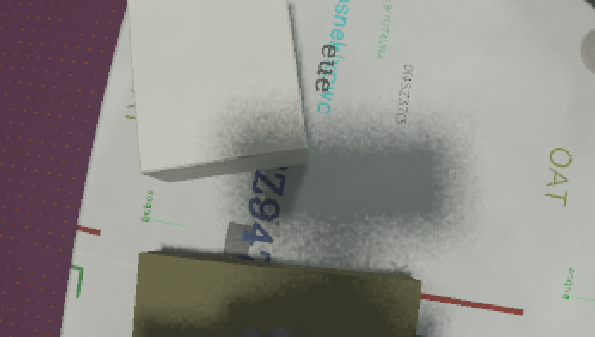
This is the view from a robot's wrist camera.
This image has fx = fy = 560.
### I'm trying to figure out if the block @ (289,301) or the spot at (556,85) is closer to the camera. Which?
The block @ (289,301).

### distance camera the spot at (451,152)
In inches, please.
About 7.8 inches.

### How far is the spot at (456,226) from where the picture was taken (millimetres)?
About 196 millimetres.

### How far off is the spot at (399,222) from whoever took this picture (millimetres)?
About 197 millimetres.

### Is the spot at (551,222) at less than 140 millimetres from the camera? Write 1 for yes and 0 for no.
0

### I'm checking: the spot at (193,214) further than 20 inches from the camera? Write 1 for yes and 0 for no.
0

